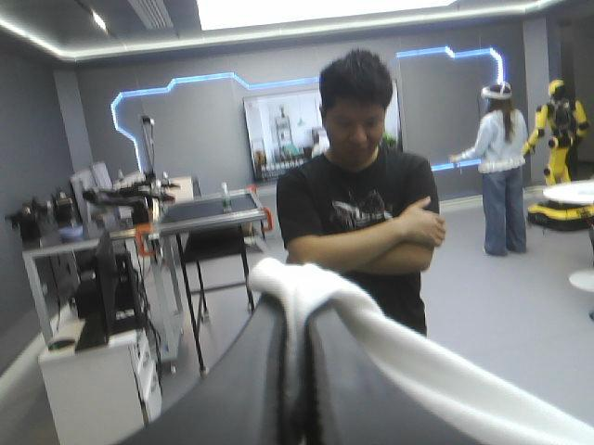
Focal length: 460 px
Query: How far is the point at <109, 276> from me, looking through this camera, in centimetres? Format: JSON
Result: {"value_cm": 208.7}
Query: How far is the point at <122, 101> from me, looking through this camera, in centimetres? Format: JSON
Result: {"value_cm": 557.9}
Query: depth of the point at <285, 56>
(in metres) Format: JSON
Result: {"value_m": 5.562}
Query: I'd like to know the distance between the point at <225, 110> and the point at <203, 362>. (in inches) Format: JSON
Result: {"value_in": 135.2}
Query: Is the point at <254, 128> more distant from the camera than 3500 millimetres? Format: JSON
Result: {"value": true}
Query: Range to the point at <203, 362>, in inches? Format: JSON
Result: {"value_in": 116.1}
